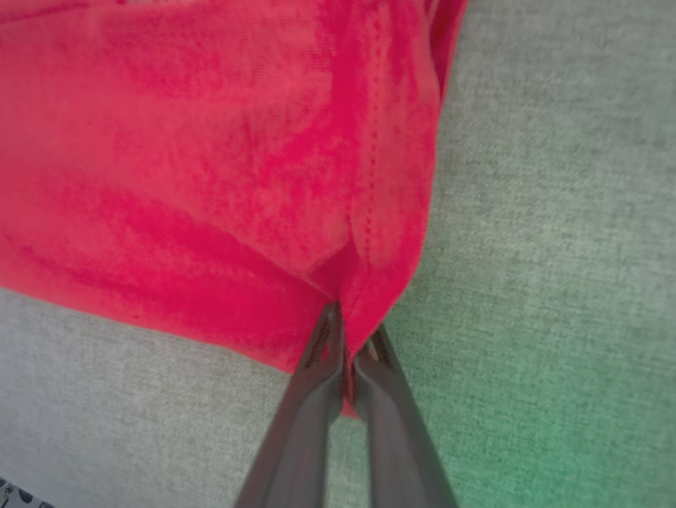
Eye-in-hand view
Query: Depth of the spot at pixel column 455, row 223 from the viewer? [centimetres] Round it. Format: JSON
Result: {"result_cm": 9}
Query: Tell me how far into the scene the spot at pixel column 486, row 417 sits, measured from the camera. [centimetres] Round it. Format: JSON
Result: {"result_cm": 9}
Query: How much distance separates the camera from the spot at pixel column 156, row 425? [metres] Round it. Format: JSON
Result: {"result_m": 0.12}
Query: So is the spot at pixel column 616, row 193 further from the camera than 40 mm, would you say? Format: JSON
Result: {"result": true}
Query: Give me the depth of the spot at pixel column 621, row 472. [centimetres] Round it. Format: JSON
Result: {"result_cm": 8}
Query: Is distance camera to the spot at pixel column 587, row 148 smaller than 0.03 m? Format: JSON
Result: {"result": false}
